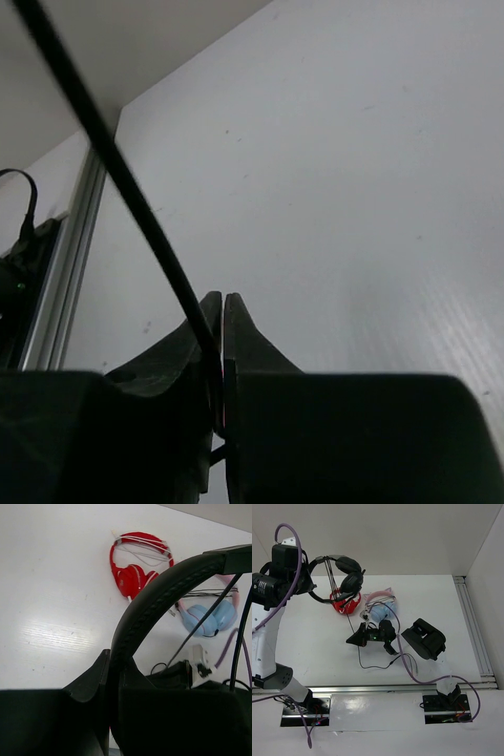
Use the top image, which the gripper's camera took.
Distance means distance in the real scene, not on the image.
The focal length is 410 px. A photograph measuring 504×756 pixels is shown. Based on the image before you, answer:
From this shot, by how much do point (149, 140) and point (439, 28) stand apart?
11.62 inches

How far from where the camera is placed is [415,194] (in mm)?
224

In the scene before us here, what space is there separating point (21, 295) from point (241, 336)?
35.6 centimetres

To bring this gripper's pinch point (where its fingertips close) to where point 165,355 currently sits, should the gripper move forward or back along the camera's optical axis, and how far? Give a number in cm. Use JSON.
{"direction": "back", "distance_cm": 6.2}

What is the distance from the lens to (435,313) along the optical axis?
0.599 feet

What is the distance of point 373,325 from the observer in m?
0.195

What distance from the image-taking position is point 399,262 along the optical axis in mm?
206

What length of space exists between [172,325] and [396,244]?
14.6cm

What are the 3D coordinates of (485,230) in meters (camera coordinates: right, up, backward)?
(0.107, 0.010, -0.191)

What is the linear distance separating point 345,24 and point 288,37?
67 mm

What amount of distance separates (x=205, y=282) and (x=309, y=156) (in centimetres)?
11.2

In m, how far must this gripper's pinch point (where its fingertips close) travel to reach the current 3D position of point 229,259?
0.125

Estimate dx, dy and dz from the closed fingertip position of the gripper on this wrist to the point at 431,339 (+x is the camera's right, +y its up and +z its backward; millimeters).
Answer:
(87, -19, -28)

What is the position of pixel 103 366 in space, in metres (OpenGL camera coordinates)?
(-0.103, -0.079, -0.281)

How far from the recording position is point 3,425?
0.030 m

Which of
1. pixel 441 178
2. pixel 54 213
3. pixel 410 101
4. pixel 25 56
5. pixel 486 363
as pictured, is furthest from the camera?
pixel 25 56

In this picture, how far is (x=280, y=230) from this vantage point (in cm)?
26.2

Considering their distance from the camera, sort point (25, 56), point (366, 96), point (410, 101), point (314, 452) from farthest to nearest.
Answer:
point (25, 56) → point (366, 96) → point (410, 101) → point (314, 452)

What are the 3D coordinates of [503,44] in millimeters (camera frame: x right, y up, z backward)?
(151, 125, -250)

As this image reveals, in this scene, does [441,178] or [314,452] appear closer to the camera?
[314,452]

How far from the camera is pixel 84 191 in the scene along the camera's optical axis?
47.9 centimetres

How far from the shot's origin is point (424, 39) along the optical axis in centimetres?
29.2

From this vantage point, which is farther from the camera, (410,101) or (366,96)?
(366,96)

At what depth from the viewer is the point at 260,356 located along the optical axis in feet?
0.285

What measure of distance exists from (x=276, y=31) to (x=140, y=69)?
196mm

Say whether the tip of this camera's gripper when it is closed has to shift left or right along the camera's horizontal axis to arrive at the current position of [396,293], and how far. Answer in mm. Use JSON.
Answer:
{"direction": "right", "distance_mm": 79}

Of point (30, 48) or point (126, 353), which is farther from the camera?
point (30, 48)
